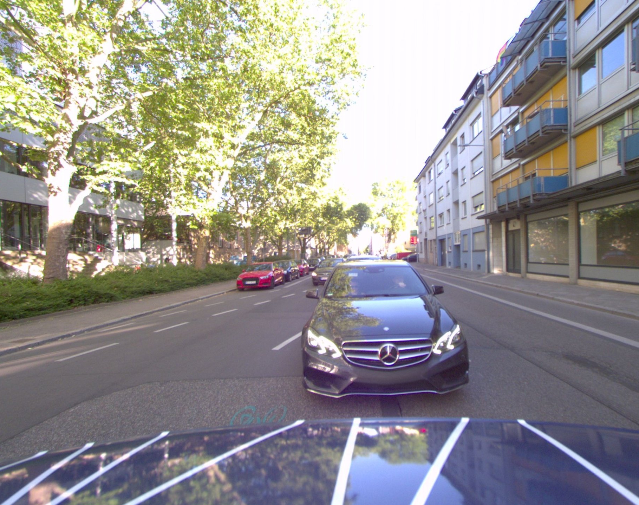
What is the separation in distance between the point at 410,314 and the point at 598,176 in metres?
11.9

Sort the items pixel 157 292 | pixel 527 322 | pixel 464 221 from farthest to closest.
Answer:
pixel 464 221, pixel 157 292, pixel 527 322

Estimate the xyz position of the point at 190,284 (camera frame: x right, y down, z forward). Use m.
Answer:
(-6.37, 1.67, 17.26)

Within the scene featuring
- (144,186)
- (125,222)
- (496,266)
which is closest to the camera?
(144,186)

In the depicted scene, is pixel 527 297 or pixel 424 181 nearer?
pixel 527 297

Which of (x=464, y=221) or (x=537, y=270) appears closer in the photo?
(x=537, y=270)

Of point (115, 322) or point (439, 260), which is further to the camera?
point (439, 260)

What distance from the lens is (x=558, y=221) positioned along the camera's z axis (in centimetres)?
1394

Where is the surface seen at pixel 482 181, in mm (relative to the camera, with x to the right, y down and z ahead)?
(11550, -5013, 21290)

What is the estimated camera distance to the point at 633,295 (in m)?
9.05

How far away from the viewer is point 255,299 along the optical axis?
13698 millimetres

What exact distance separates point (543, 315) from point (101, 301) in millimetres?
13848

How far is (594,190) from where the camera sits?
9757 millimetres

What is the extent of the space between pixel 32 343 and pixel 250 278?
9152 millimetres

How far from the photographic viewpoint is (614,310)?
7509mm

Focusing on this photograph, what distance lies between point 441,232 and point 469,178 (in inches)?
397

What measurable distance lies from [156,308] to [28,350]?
15.9ft

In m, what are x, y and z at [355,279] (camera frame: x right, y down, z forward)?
(0.60, 0.42, 4.90)

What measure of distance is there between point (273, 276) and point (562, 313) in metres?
12.8

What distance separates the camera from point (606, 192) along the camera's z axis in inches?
392

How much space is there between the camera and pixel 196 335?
766 cm

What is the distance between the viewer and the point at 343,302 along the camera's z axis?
542 cm

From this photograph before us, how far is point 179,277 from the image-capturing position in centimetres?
1751
